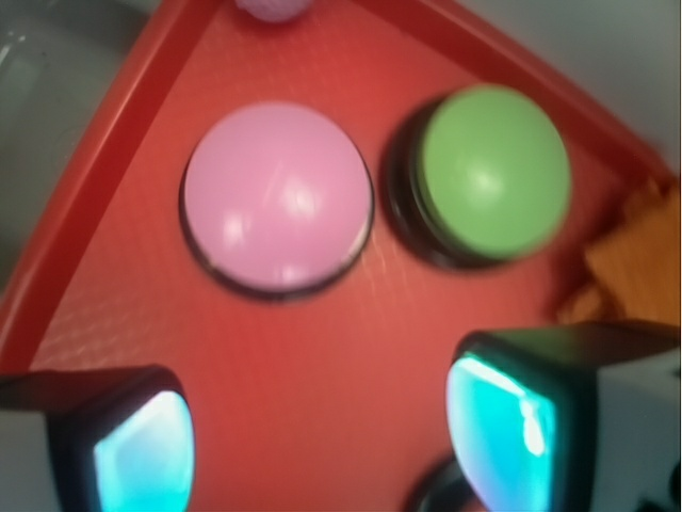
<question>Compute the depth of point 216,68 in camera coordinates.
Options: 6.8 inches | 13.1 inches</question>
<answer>6.8 inches</answer>
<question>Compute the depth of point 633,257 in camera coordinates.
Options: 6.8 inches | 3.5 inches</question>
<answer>6.8 inches</answer>
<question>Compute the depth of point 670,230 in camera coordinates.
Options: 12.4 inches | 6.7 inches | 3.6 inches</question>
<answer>6.7 inches</answer>
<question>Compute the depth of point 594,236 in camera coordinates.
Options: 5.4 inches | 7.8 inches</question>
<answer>7.8 inches</answer>
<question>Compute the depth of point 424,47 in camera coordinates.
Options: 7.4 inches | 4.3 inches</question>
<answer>7.4 inches</answer>
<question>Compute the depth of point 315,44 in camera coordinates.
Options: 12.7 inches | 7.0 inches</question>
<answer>7.0 inches</answer>
